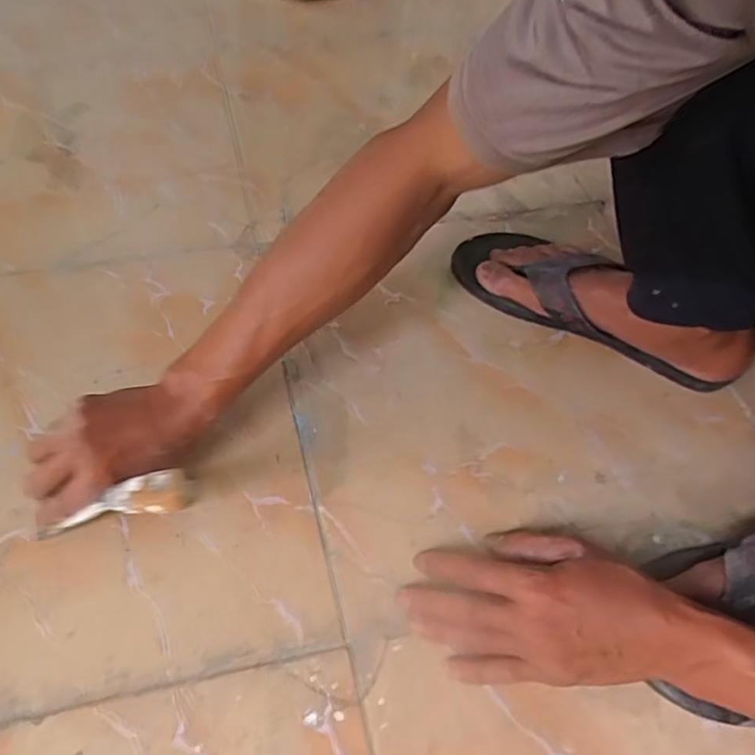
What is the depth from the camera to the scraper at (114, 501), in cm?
40.6
